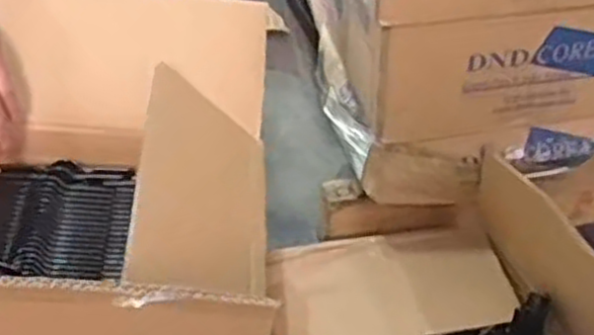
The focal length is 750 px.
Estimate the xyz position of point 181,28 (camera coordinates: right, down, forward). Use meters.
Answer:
(-0.113, -0.134, 0.742)

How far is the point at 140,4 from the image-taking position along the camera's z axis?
730mm

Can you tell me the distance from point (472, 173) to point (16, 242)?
0.461 metres

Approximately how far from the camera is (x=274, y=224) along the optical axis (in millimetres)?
1044

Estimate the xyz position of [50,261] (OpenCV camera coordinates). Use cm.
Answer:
(-21.1, 8.1, 63.8)

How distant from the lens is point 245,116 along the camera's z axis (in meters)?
0.772

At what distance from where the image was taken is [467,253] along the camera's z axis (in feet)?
2.841

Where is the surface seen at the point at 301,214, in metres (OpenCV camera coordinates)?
(0.006, 0.067, 1.053)

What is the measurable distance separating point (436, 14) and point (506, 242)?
0.284 meters

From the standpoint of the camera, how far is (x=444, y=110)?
745 millimetres

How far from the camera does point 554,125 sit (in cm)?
78.9

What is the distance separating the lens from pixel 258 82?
773mm

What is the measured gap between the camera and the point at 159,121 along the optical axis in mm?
638

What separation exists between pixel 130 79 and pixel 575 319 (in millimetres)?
494

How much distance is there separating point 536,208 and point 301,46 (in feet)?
2.304

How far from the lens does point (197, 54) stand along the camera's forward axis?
2.463 feet

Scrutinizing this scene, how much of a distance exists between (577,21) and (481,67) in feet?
0.304

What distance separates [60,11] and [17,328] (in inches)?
13.24
